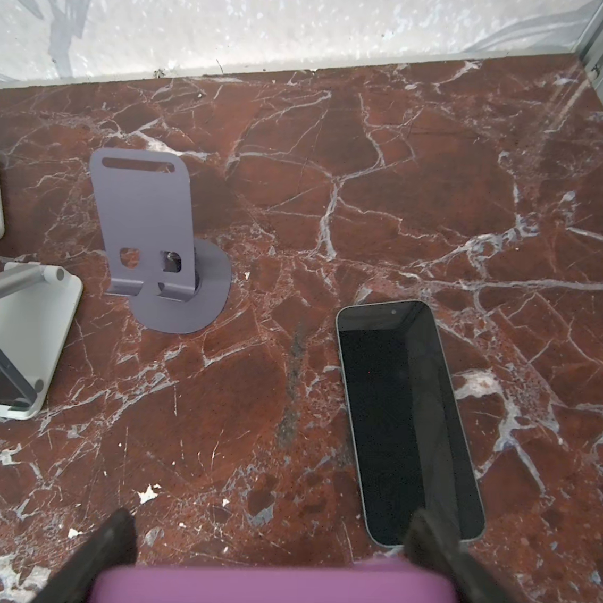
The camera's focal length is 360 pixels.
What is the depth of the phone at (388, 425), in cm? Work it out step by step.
Actual size ≈ 7.1 cm
Edges: (351, 431), (458, 415)
Apparent size = √((458 − 351)² + (431 − 415)²) = 108 px
Depth = focal length × actual size / apparent size = 360 × 7.1 / 108 = 23.7 cm
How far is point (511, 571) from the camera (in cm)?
21.0
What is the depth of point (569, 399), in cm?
24.5
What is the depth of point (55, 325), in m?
0.280
